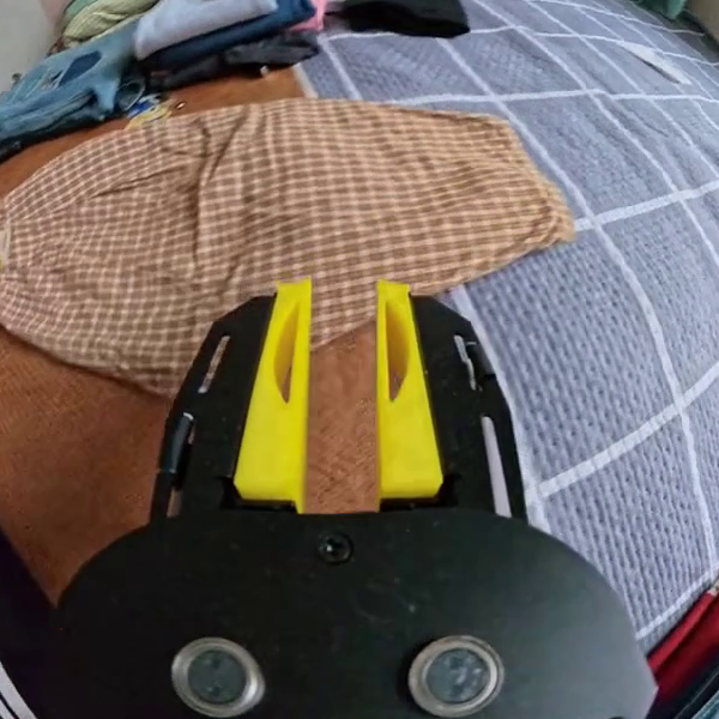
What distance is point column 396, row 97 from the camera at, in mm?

281 millimetres

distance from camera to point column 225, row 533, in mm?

53 millimetres

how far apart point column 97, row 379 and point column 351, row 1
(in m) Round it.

0.56 metres

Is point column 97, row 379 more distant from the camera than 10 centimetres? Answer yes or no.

yes

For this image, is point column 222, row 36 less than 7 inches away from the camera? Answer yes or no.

no

